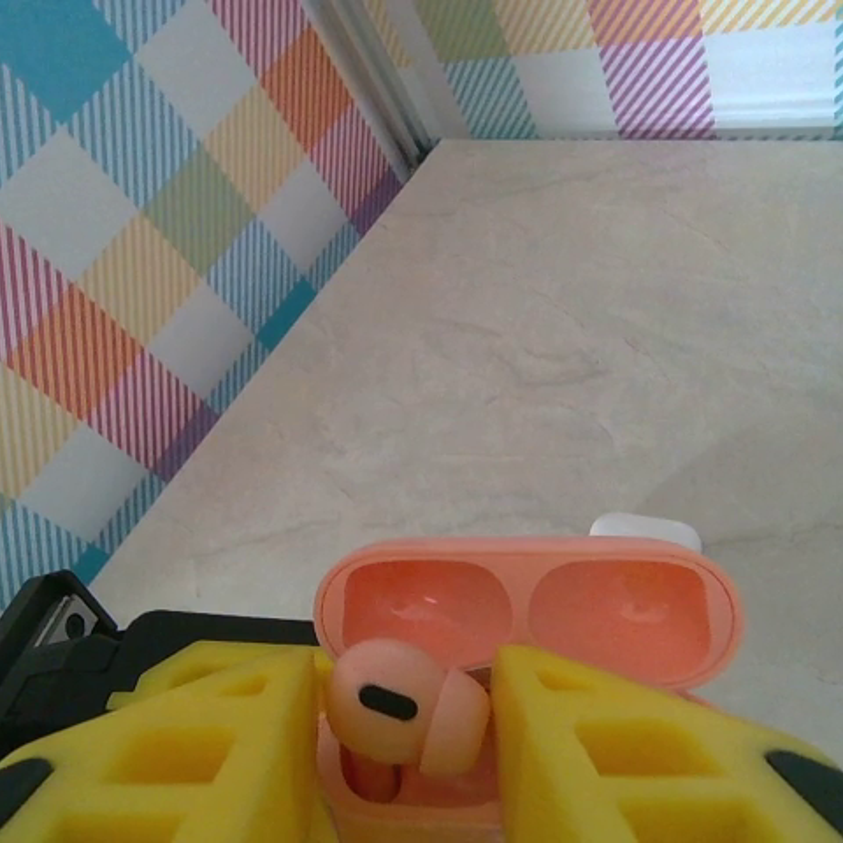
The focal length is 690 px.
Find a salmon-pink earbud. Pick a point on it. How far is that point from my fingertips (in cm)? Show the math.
Where the fingertips would meet: pixel (403, 684), depth ≈ 9.3 cm
Salmon-pink earbud: pixel (397, 706), depth ≈ 8.5 cm
Ahead = object depth - fingertip depth = 8.5 - 9.3 = -0.8 cm
Right of the fingertips ≈ -0.1 cm
Down from the fingertips ≈ 0.0 cm
Straight-line distance = sqrt(ahead^2 + right^2 + down^2) = sqrt((-0.8)^2 + (-0.1)^2 + 0.0^2) = 0.8 cm
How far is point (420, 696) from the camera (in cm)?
8.6
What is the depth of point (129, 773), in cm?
6.8
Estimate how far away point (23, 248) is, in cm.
54.6
